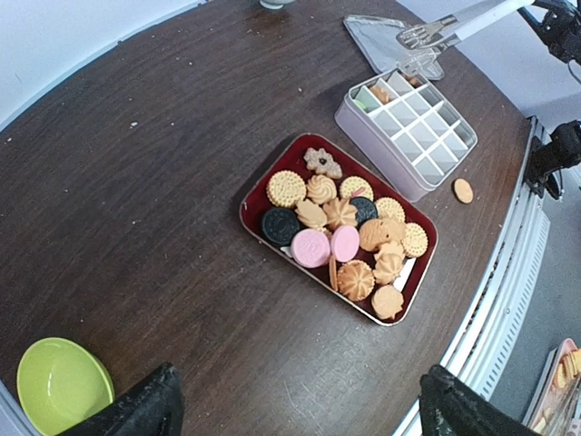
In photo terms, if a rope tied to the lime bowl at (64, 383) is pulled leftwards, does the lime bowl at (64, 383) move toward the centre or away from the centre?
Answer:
away from the centre
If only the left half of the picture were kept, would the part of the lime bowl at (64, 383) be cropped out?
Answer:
no
